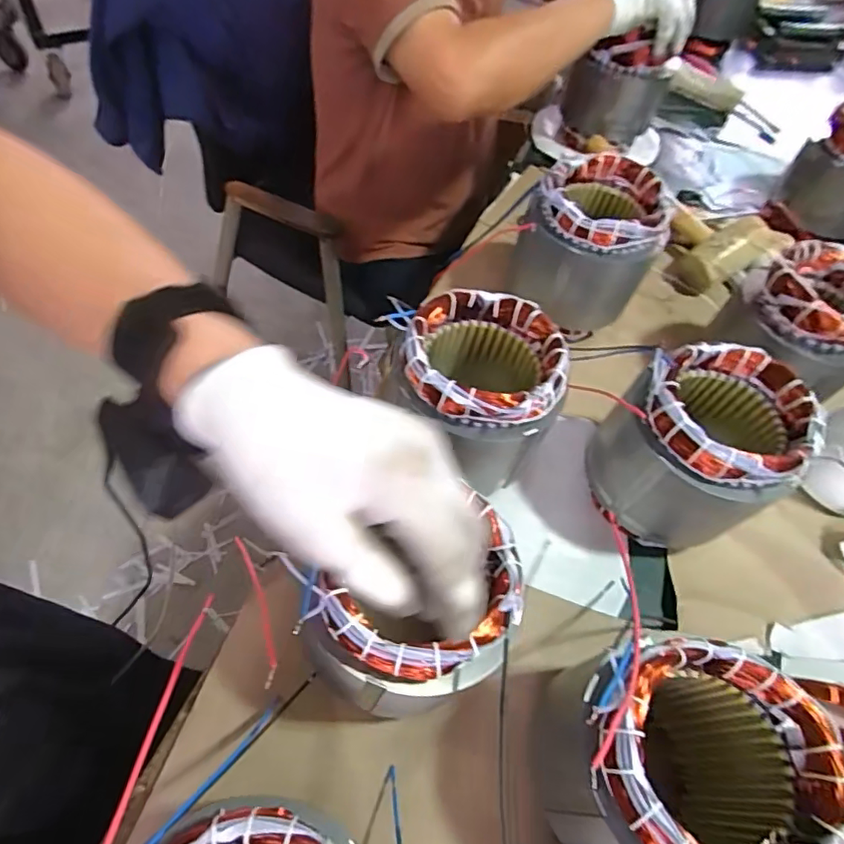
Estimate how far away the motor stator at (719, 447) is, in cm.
50.5
